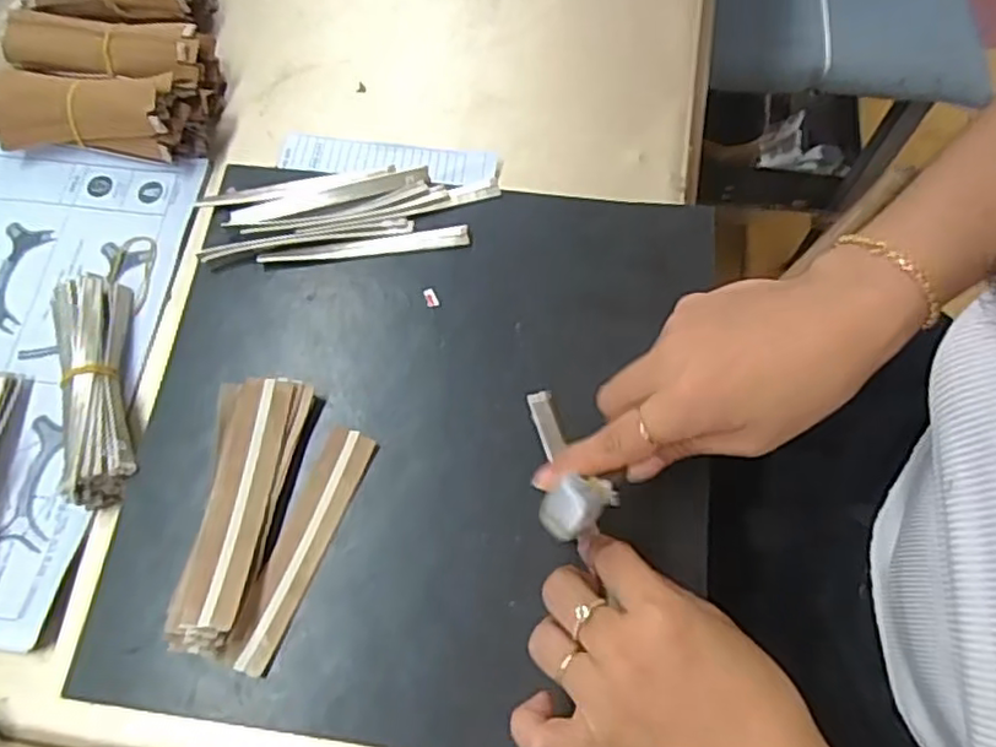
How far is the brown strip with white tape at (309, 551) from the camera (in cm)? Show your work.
Edge pixels: (358, 432), (238, 673)
Actual size ≈ 13.7 cm
Size in the image = √((358 − 238)² + (673 − 432)²) = 269 px
Focal length ≈ 760 px
Depth = focal length × actual size ÷ size in the image = 760 × 13.7 ÷ 269 = 38.7 cm
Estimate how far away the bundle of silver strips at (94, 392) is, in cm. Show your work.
Edge pixels: (91, 273), (96, 511)
Actual size ≈ 13.3 cm
Size in the image = √((96 − 91)² + (511 − 273)²) = 238 px
Depth = focal length × actual size ÷ size in the image = 760 × 13.3 ÷ 238 = 42.5 cm
